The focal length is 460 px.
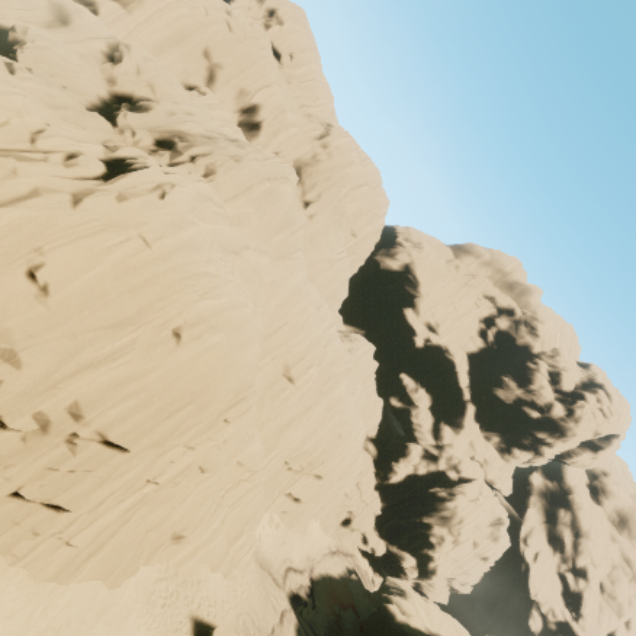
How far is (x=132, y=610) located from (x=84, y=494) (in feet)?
26.4

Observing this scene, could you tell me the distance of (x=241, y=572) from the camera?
27.4 m

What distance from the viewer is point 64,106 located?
18755 millimetres

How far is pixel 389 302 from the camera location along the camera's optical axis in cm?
6127

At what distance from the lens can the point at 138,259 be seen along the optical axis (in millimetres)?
13790

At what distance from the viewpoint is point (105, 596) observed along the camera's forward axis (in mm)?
16643

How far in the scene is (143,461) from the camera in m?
15.2

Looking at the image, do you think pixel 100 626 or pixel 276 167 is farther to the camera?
pixel 276 167

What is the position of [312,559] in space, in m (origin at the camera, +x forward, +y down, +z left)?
(39.69, 21.59, 0.45)

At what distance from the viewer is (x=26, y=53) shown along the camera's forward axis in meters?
21.0

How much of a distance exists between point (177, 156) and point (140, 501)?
47.1 feet

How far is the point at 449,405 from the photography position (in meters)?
57.7

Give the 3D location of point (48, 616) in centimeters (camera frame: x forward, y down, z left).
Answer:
(1424, 970, 874)

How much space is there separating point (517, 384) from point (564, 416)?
6.52 meters

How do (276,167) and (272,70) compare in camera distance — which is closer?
(276,167)

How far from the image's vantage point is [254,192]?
2223cm

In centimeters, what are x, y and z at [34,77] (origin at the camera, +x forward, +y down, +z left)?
(1804, -887, 1059)

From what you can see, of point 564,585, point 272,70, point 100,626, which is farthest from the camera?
point 564,585

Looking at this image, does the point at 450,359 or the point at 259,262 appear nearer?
the point at 259,262

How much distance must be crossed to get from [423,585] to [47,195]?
61.4 m

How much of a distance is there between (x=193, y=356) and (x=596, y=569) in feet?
245

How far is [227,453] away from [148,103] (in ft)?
56.7

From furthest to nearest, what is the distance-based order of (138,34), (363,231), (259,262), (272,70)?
1. (363,231)
2. (272,70)
3. (138,34)
4. (259,262)
